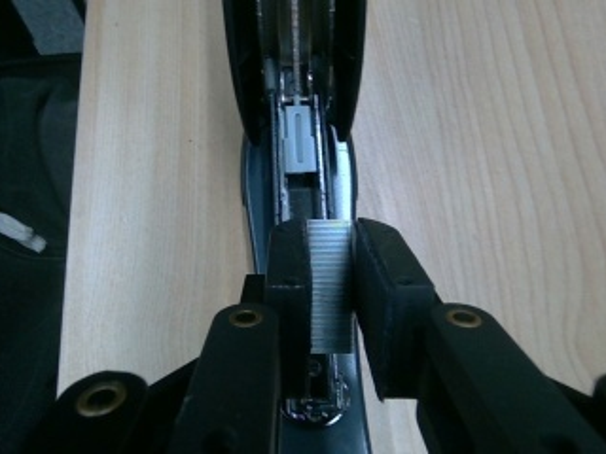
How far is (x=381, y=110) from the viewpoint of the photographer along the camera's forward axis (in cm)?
21.1

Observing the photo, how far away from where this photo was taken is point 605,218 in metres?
0.196

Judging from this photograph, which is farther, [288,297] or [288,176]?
[288,176]

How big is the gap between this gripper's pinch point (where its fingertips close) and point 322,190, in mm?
52

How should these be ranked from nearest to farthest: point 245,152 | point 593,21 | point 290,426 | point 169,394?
point 169,394 < point 290,426 < point 245,152 < point 593,21

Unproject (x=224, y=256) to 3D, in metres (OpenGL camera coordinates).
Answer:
(-0.036, -0.014, -0.191)

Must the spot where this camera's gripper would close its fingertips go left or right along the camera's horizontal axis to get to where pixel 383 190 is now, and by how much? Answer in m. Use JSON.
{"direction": "right", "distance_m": 0.032}

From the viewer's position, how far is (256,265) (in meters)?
0.177

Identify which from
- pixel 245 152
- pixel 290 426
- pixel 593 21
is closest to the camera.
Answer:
pixel 290 426

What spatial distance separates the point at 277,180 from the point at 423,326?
9.8 centimetres

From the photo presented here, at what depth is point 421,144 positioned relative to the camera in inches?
8.11

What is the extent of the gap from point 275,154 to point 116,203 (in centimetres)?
8.9

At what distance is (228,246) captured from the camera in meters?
0.192

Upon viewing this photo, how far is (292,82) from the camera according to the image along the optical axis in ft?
0.543

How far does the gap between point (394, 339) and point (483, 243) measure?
0.447 feet

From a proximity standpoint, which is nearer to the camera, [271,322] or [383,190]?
[271,322]

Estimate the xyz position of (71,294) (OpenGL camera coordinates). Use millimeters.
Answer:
(-106, -31, -186)

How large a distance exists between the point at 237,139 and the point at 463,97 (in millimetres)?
118

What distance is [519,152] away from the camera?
0.205 m

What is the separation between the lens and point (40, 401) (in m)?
0.230

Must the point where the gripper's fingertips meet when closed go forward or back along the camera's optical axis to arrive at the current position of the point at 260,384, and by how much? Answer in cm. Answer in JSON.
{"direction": "back", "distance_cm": 5.8}

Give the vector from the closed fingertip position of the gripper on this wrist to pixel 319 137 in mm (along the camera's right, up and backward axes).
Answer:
(-1, 42, -48)

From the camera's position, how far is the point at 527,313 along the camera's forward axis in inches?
7.26

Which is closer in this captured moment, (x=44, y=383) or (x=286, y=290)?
(x=286, y=290)

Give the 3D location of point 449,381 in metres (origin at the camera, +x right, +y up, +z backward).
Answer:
(0.022, -0.023, -0.061)

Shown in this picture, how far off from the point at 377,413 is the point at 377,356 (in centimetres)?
10.8

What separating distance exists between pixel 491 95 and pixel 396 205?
0.262 feet
